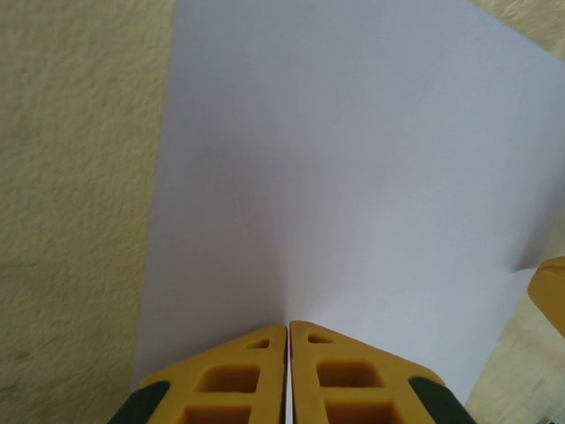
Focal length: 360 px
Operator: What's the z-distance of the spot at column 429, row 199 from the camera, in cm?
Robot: 10.8 cm.
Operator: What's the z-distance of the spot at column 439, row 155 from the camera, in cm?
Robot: 10.2 cm.
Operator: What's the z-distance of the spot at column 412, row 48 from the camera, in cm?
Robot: 8.0 cm.
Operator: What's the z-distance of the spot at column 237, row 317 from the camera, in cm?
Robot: 8.5 cm.
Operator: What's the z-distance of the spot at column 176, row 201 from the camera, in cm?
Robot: 6.5 cm.
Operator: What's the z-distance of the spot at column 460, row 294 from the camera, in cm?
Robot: 14.9 cm.
